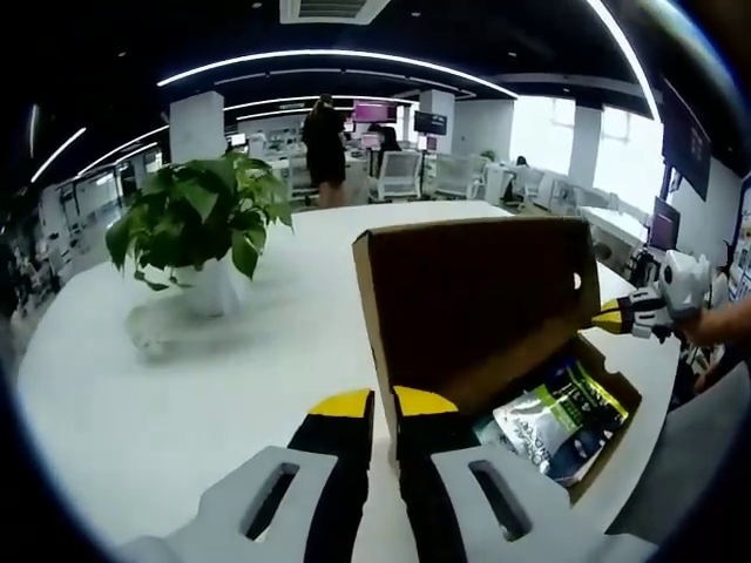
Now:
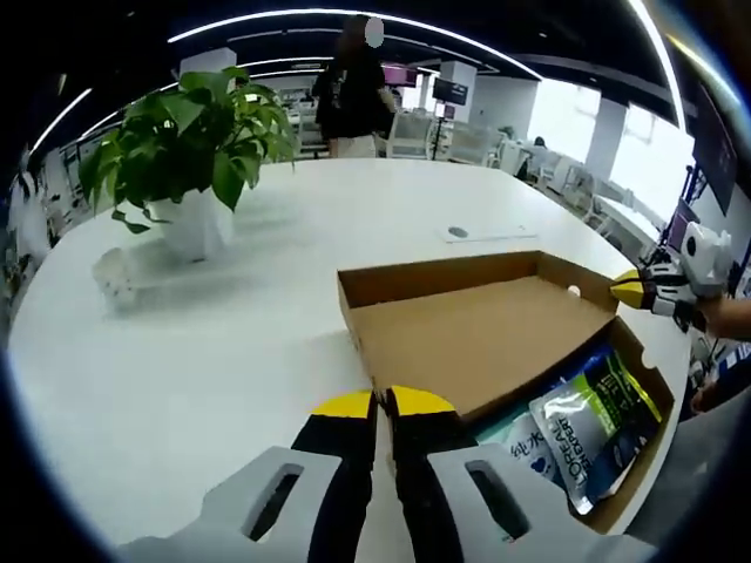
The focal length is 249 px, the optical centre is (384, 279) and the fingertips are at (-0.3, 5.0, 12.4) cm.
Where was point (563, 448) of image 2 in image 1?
[525, 444]
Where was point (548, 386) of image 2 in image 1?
[511, 396]
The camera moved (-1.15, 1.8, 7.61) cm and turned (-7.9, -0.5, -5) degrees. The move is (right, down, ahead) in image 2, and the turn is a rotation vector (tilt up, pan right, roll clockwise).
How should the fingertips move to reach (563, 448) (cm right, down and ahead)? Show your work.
In image 1: (525, 444)
Lens distortion: too large to triangulate
Depth by eye ≈ 11.9 cm
Right of the camera ≈ 13.8 cm
Down from the camera ≈ 13.1 cm
Offset = (right, down, depth) - fingertips = (13.8, 13.1, 11.9) - (-0.3, 5.0, 12.4) = (14.1, 8.1, -0.5) cm
Between the fingers? no
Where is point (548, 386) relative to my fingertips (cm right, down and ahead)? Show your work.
In image 1: (511, 396)
Lens distortion: too large to triangulate
Depth by eye ≈ 17.2 cm
Right of the camera ≈ 14.7 cm
Down from the camera ≈ 9.6 cm
Offset = (right, down, depth) - fingertips = (14.7, 9.6, 17.2) - (-0.3, 5.0, 12.4) = (15.0, 4.6, 4.8) cm
Between the fingers? no
